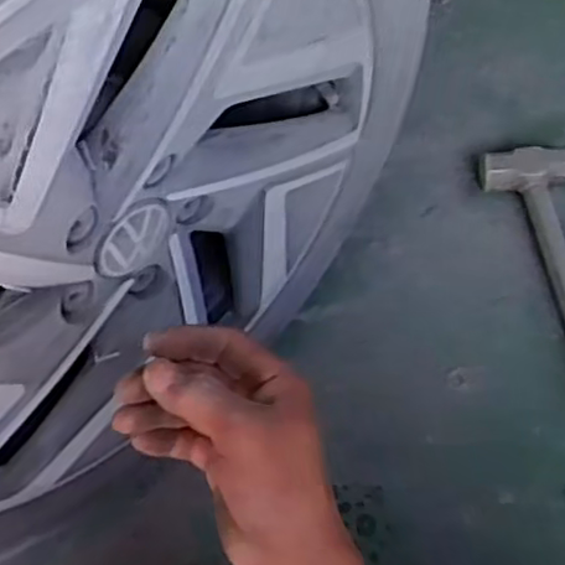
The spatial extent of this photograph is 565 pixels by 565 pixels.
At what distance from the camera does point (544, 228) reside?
0.880 m

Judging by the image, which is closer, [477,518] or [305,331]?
[477,518]

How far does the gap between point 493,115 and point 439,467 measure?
0.482 meters

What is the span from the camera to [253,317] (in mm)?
749

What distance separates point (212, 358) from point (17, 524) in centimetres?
28.3

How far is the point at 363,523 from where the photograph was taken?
0.723 meters

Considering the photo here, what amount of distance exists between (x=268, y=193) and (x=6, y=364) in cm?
23.7

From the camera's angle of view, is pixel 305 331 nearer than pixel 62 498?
No

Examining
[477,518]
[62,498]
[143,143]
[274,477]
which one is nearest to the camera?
[274,477]

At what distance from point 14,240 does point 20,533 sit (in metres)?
0.285

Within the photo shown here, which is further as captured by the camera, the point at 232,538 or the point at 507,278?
the point at 507,278

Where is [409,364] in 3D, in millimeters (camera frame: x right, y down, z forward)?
(136, 88, 865)

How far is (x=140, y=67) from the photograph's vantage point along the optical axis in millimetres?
465

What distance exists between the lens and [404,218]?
932mm

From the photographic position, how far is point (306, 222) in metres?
0.721

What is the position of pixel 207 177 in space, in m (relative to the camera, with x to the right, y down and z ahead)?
(-0.055, -0.077, 0.586)

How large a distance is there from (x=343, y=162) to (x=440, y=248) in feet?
0.834

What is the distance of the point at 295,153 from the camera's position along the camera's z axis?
2.126 ft

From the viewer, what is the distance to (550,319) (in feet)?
2.745

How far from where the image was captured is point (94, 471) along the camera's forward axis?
0.700 meters

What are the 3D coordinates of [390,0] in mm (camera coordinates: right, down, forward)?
(79, -206, 576)

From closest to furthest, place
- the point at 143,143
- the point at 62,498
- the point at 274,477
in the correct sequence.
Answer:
the point at 274,477 → the point at 143,143 → the point at 62,498

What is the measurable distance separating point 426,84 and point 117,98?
694 mm
